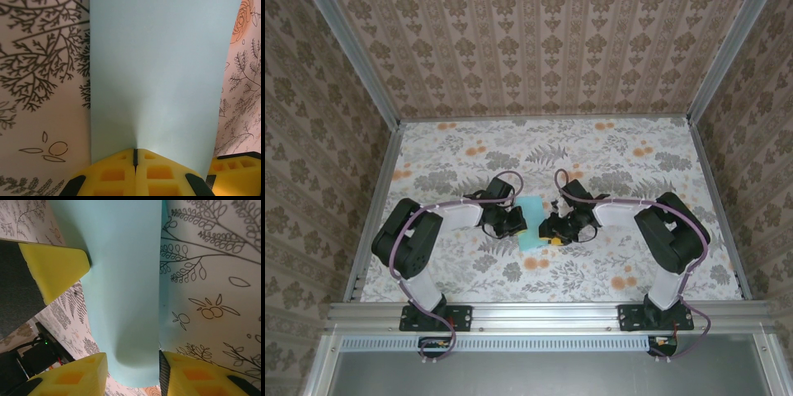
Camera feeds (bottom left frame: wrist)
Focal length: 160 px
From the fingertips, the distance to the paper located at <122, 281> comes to 1.8 in.
